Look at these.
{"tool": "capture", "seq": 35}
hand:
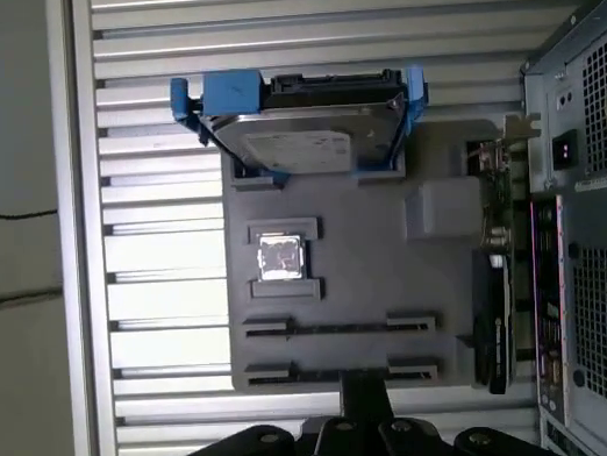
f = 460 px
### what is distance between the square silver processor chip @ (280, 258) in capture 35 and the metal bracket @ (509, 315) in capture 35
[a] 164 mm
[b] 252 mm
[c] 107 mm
[a]

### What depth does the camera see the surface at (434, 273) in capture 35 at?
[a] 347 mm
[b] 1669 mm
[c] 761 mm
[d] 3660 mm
[a]

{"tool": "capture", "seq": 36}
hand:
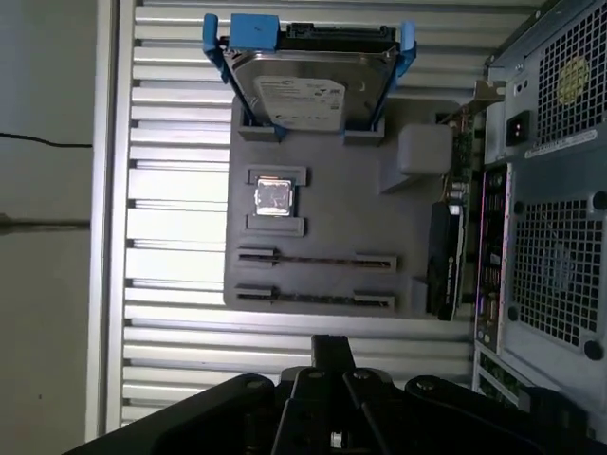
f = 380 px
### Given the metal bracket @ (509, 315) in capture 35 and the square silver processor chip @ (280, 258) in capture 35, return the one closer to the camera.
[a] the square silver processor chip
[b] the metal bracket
[b]

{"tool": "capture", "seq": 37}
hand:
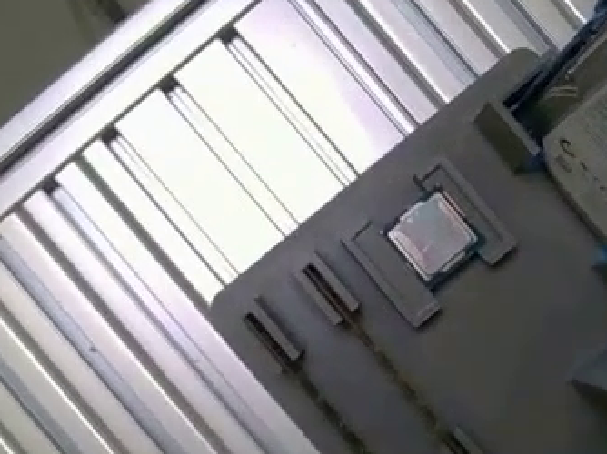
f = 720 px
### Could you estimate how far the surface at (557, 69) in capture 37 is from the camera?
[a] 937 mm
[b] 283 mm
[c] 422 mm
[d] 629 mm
[b]

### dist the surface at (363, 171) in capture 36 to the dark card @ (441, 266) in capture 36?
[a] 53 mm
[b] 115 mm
[b]

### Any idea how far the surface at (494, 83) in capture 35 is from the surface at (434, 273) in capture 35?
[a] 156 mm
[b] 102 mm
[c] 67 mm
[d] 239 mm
[a]

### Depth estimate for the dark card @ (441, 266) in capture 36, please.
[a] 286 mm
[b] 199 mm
[a]

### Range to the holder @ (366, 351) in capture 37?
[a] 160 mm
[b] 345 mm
[b]

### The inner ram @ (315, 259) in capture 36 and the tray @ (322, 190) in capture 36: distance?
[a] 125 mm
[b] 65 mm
[b]

